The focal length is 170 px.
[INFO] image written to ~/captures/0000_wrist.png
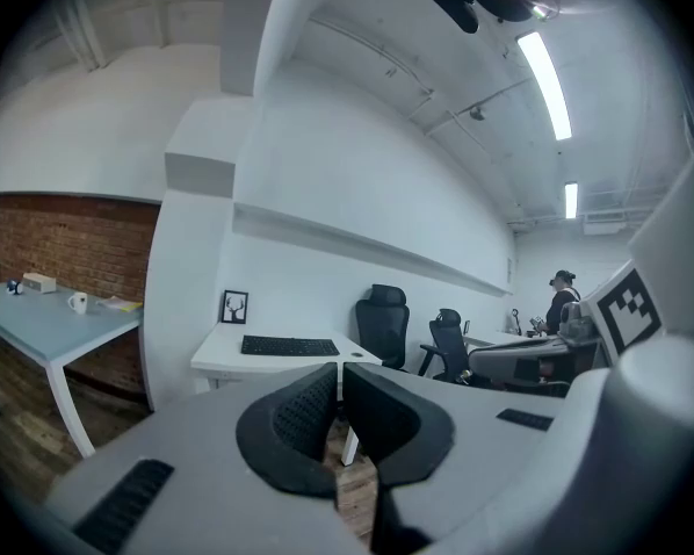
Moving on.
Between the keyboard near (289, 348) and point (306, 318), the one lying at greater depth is point (306, 318).
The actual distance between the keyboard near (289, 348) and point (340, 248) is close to 0.799 m.
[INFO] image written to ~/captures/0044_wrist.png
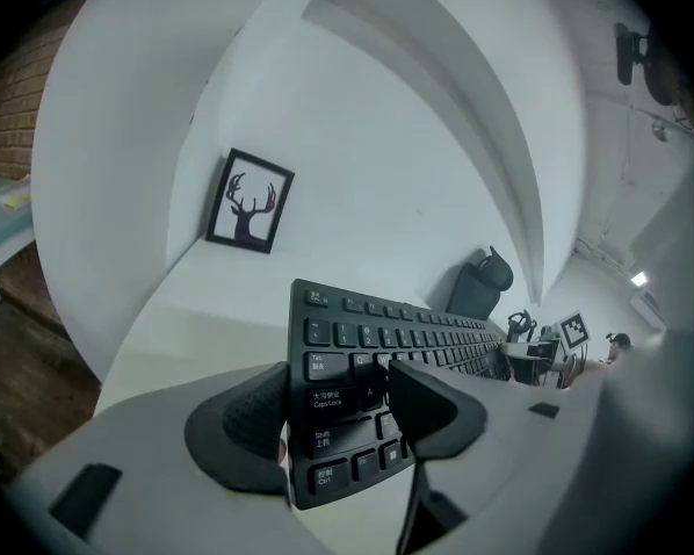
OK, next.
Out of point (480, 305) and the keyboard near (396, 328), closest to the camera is the keyboard near (396, 328).
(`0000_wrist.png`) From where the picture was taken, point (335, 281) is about 1.237 m away.
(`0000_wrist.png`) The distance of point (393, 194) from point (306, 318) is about 1.160 m.
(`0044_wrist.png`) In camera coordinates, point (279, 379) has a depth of 0.086 m.
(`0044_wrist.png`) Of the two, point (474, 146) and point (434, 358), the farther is point (474, 146).
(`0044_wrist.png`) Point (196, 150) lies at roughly 0.172 m from the camera.
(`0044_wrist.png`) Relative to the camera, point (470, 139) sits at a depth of 0.446 m.
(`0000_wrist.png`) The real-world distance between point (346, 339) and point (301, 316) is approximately 0.336 m.
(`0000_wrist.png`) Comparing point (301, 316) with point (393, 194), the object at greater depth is point (393, 194).
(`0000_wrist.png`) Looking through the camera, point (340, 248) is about 1.255 m away.
